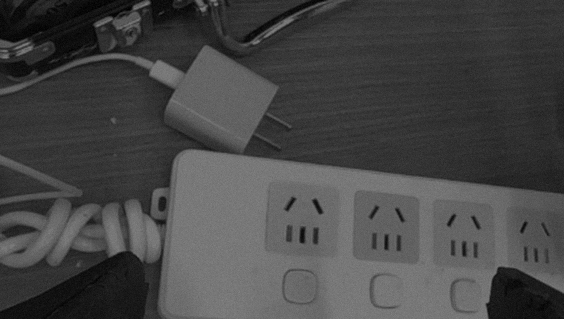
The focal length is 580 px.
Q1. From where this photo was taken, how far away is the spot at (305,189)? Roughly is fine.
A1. 27cm.

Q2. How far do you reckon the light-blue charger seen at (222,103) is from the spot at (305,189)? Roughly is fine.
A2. 6cm.

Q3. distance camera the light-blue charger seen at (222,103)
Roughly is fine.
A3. 28cm.

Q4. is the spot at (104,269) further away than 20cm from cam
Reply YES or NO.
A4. NO.

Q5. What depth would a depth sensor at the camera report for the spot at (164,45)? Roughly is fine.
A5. 31cm.

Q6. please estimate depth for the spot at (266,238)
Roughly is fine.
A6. 26cm.

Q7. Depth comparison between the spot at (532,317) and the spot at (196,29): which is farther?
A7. The spot at (196,29).

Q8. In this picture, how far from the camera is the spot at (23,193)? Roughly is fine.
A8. 28cm.

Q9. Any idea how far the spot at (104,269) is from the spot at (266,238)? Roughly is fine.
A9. 13cm.

